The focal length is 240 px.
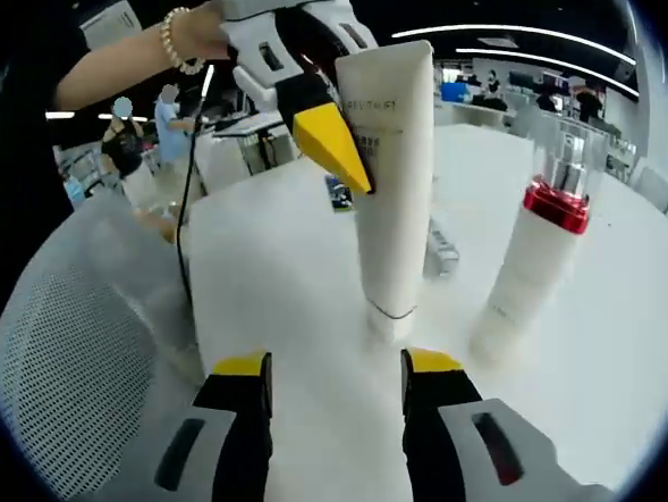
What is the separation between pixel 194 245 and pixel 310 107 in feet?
1.106

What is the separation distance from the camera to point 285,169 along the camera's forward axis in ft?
1.909

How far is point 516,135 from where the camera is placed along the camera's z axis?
1.334m

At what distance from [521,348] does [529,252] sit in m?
0.108

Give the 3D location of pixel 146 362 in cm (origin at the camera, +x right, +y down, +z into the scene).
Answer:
(-19.8, 11.9, 17.6)

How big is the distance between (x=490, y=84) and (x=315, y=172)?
6.070 meters

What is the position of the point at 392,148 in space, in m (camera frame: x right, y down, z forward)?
(0.025, -0.044, 0.094)

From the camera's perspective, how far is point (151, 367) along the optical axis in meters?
0.175

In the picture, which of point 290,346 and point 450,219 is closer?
point 290,346

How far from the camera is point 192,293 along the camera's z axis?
25.5 centimetres

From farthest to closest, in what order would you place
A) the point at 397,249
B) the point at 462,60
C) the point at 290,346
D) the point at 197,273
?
the point at 462,60, the point at 197,273, the point at 290,346, the point at 397,249

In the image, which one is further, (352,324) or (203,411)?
(352,324)

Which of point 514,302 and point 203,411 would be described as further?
point 514,302

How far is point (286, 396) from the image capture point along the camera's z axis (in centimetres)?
15.0

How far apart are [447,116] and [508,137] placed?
1.829 meters

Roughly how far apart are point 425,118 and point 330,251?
212 millimetres

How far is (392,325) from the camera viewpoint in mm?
162

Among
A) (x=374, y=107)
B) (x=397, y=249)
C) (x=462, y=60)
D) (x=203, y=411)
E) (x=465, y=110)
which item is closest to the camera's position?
(x=203, y=411)

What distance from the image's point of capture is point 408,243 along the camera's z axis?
0.392 feet

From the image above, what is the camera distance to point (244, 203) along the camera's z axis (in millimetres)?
444

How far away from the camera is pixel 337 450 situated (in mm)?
114

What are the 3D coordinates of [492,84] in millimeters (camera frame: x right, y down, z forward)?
(3678, -3846, 3633)

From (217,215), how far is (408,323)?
40.3 centimetres
